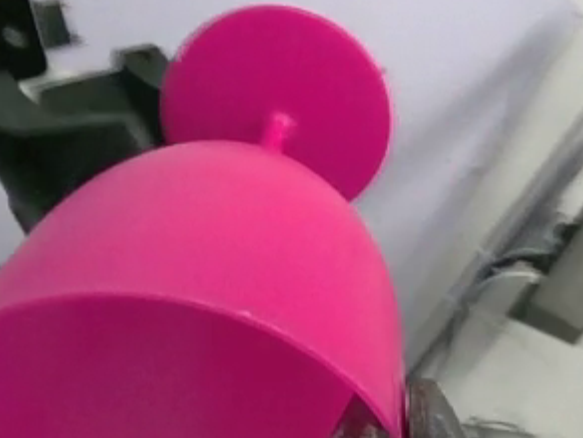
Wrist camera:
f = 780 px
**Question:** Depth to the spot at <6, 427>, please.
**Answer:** Maybe 14.8 centimeters.

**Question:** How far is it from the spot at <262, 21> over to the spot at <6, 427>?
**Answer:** Straight line: 14.6 centimeters.

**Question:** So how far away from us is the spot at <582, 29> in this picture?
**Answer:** Close to 99.0 centimeters.

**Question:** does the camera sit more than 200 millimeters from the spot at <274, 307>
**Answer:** no

